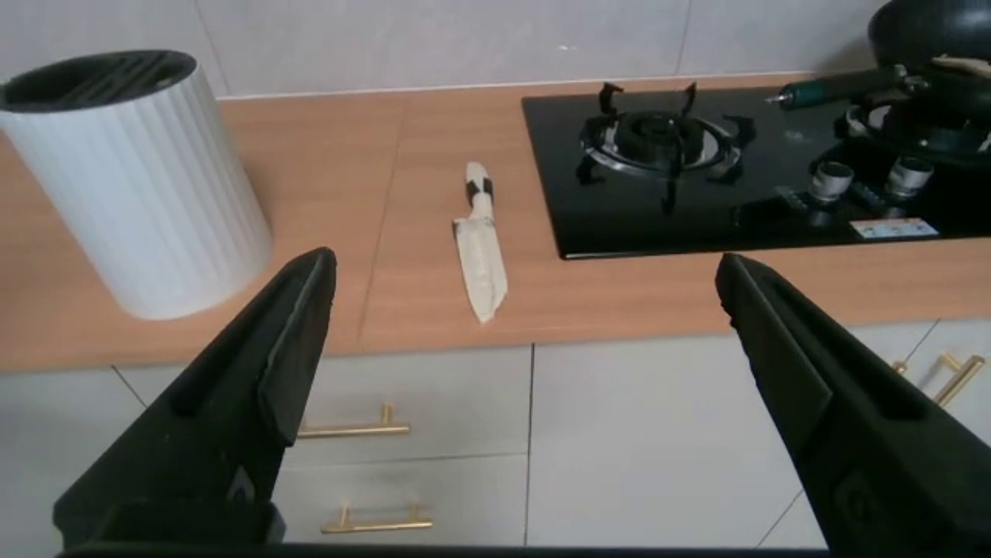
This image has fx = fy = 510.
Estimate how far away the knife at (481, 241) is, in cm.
54.7
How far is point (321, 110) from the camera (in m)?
0.822
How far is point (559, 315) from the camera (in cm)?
46.4
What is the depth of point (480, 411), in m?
0.555
